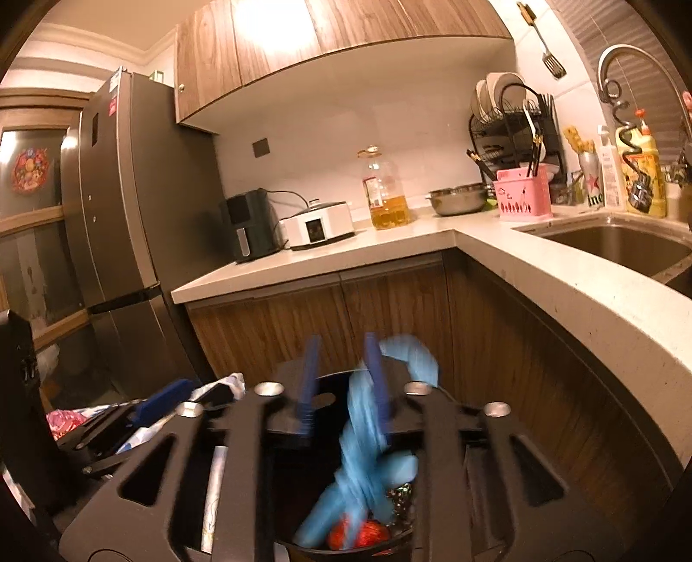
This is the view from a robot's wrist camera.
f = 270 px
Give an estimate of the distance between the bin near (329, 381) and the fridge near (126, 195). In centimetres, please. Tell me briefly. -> Approximately 90.7 cm.
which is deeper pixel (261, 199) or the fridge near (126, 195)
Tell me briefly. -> That would be pixel (261, 199).
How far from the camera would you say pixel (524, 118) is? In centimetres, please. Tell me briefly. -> The depth is 67.1 cm.
